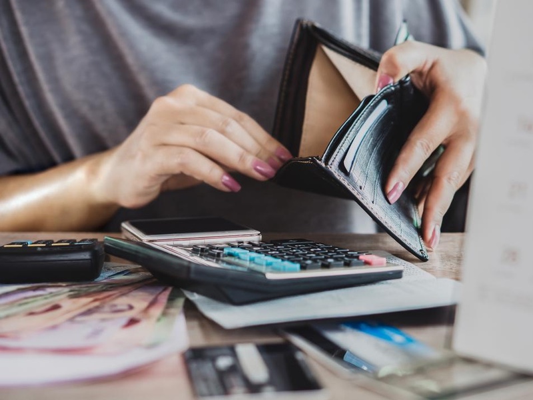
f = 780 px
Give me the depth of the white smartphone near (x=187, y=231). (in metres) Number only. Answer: 0.598
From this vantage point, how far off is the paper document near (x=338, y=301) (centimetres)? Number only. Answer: 44.9
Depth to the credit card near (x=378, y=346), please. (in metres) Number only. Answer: 0.401
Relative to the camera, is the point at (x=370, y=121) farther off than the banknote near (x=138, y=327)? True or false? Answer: True.
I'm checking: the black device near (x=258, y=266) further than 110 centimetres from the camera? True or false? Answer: False.
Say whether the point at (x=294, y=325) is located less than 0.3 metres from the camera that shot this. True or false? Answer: False.
